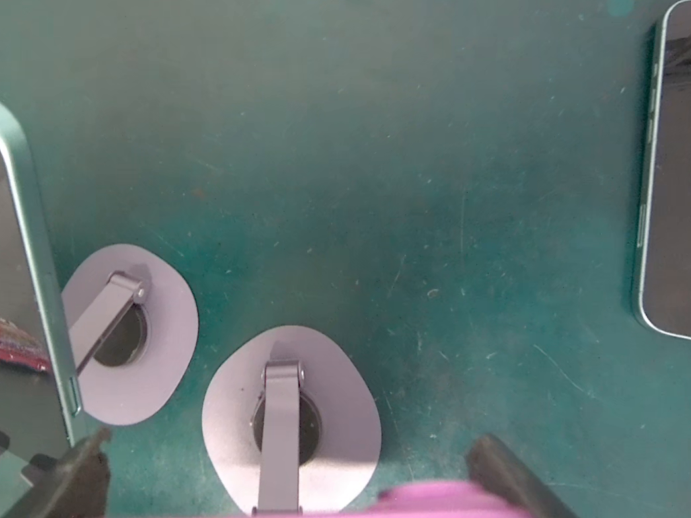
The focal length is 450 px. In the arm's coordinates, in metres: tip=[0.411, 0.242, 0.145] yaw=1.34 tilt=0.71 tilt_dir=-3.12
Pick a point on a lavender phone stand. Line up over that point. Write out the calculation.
Lavender phone stand: at (345, 409)
Spot straight below the gripper: (283, 462)
Offset right in the picture: about 0.003 m
Offset up in the picture: about -0.013 m (measured in the arm's xy plane; from this camera angle, the point appears above the landing spot)
Picture right, in the arm's axes = (cos(yaw), sin(yaw)) = (cos(1.34), sin(1.34)) = (0.229, 0.973)
Picture up, in the arm's axes = (-sin(yaw), cos(yaw)) = (-0.973, 0.229)
Move = offset right * picture right + offset up * picture up = 0.003 * (0.229, 0.973) + (-0.013) * (-0.973, 0.229) = (0.013, 0.000) m
Target = tip + move = (0.411, 0.242) + (0.013, 0.000) = (0.424, 0.242) m
Distance to move = sqrt(0.013^2 + 0.000^2) = 0.013 m
Lined up before the move (within 0.02 m)? 0.013 < 0.02, so yes
